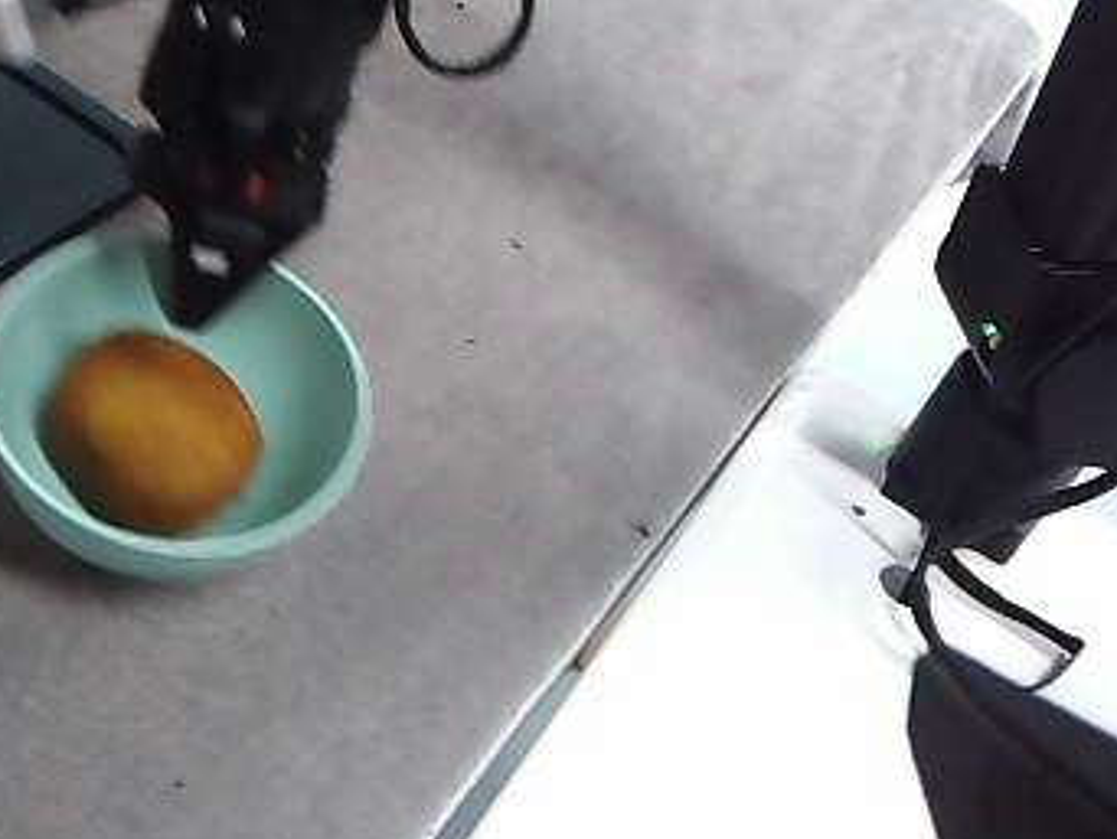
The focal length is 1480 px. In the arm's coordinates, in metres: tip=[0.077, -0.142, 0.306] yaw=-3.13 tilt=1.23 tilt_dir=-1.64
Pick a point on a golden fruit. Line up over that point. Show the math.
Golden fruit: at (155, 429)
Spot straight below the gripper: below the image
Gap right in the image ≈ -0.018 m
Gap up in the image ≈ 0.263 m
Image right, in the arm's axes = (cos(yaw), sin(yaw)) = (cos(-3.13), sin(-3.13)) = (-1.000, -0.012)
Image up, in the arm's axes = (-sin(yaw), cos(yaw)) = (0.012, -1.000)
Move = gap right × image right + gap up × image up = -0.018 × (-1.000, -0.012) + 0.263 × (0.012, -1.000) = (0.021, -0.263) m
Target = tip + move = (0.077, -0.142) + (0.021, -0.263) = (0.098, -0.405) m
Length of the move = √(0.021² + (-0.263)²) = 0.264 m
Lined up to begin with (within 0.02 m)? 0.264 ≥ 0.02, so no
